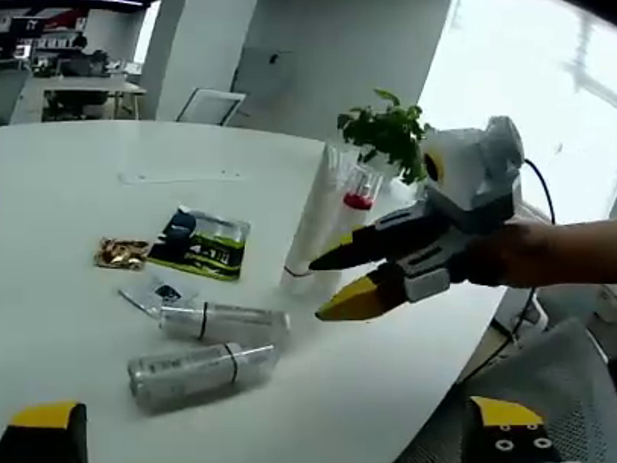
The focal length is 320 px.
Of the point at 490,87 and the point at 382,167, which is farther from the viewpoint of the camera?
the point at 490,87

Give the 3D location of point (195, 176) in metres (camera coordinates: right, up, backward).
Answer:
(-0.235, 0.118, -0.640)

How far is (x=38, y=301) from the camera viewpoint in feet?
0.749

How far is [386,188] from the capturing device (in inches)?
45.34

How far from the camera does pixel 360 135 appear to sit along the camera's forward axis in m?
1.119

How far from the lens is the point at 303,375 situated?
11.03 inches

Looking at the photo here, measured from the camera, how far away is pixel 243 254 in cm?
43.5

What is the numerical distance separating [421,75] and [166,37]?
90.14 inches

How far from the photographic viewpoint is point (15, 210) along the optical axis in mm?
329

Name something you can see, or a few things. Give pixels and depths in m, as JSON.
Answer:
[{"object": "table", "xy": [11, 216], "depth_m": 0.314}]

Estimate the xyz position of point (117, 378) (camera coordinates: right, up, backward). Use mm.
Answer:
(-151, -116, -204)

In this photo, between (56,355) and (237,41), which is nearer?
(56,355)

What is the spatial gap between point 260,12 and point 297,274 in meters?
4.231

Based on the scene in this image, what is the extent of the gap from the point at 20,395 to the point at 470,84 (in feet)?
9.576

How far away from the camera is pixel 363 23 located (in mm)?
2654

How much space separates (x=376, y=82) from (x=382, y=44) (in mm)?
401

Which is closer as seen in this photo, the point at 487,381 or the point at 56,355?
the point at 56,355

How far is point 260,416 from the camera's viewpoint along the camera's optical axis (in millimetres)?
225
